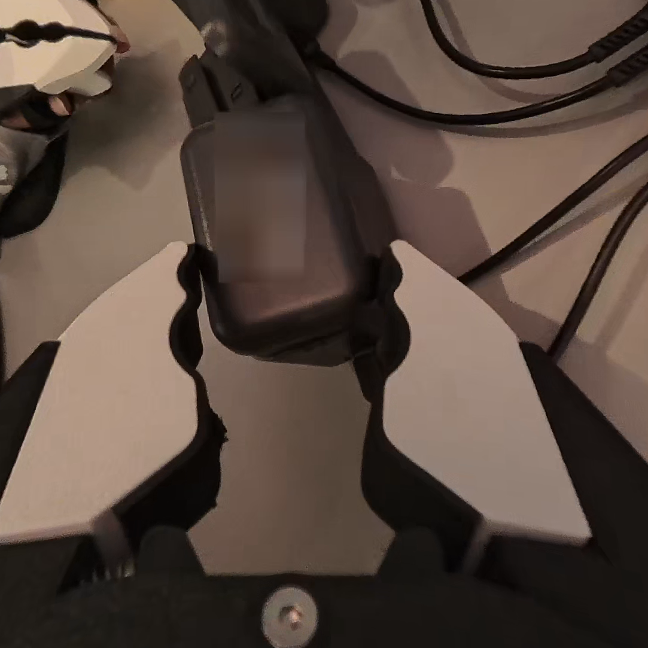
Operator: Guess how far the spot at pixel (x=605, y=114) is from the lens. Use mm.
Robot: approximately 150 mm
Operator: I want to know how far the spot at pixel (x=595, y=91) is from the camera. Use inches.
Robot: approximately 5.5 in
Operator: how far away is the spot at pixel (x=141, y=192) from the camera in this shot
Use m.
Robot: approximately 0.329 m
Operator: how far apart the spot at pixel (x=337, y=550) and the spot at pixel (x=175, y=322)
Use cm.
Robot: approximately 14.0 cm
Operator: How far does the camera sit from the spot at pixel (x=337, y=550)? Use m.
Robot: approximately 0.198 m
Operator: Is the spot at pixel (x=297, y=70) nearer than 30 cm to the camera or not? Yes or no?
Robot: yes
